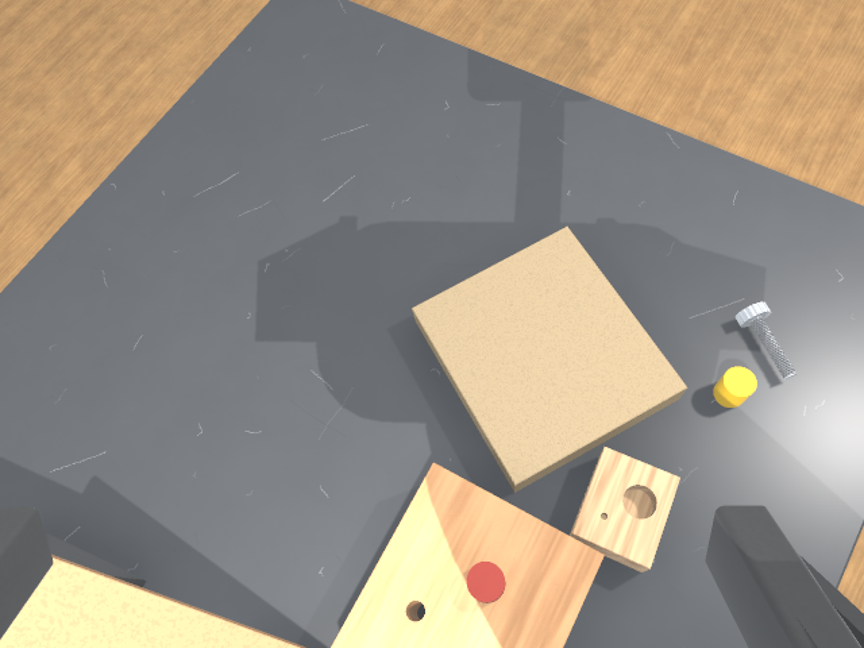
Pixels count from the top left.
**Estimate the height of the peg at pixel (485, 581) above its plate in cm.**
~1.4 centimetres

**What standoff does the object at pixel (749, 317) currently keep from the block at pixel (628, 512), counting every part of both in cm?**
~11.6 centimetres

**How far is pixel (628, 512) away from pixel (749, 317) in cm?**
~17.5 centimetres

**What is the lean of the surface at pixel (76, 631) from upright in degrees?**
~53 deg

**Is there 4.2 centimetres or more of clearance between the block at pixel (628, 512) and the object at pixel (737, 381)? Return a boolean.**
true

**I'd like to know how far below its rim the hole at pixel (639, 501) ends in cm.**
~1.6 centimetres

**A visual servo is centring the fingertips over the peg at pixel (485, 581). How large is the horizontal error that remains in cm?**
~1.3 centimetres

